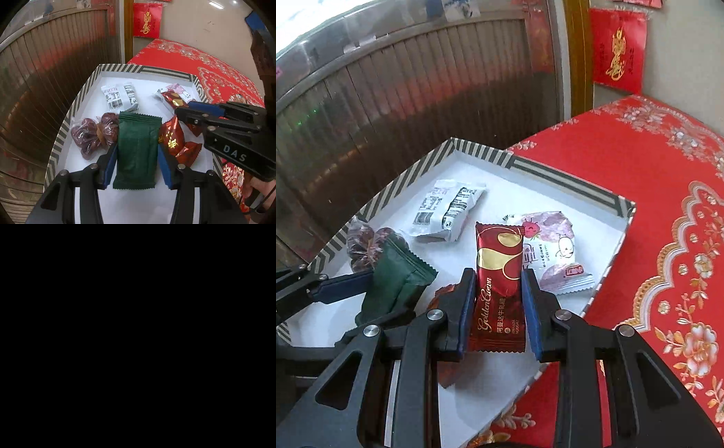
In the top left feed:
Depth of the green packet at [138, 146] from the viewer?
~11 centimeters
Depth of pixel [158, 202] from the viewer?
~10 centimeters
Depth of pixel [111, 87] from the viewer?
~20 centimeters
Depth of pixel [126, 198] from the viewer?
~11 centimeters
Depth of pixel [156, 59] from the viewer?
~31 centimeters
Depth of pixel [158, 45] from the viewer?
~41 centimeters
